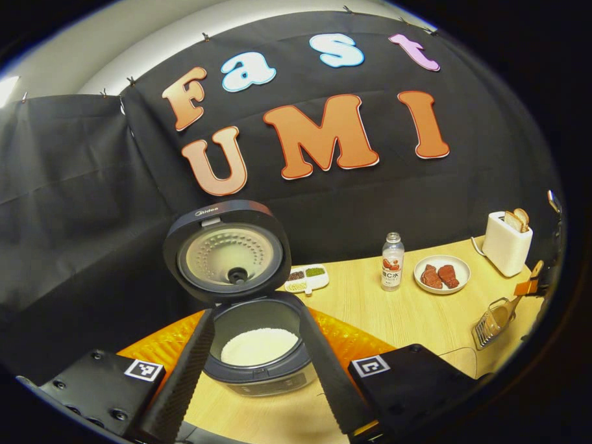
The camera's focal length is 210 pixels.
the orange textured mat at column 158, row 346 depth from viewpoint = 2.9 inches
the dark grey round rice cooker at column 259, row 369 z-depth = 9.5 inches
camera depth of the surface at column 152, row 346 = 2.8 inches
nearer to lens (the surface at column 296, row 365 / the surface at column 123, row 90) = the surface at column 296, row 365
